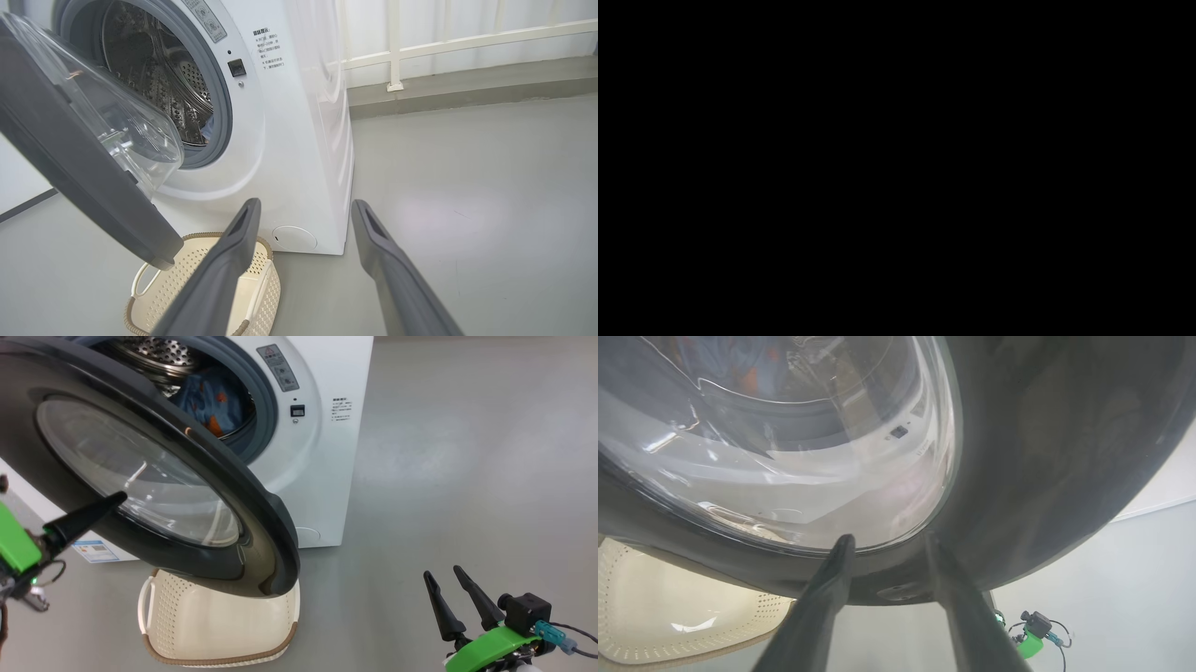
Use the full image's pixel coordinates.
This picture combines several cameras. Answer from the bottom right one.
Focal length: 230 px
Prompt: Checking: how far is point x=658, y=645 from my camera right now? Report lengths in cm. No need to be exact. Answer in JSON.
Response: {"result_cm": 37}

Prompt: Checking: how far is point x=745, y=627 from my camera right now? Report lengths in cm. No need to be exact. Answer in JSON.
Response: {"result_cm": 47}

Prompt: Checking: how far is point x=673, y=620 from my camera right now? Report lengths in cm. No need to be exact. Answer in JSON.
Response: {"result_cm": 41}

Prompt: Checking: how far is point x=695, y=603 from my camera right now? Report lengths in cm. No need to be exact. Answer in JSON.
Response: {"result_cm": 44}

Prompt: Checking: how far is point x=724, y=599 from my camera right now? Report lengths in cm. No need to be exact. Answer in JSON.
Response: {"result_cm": 48}

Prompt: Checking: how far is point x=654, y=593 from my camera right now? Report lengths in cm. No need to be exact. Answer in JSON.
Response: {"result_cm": 40}

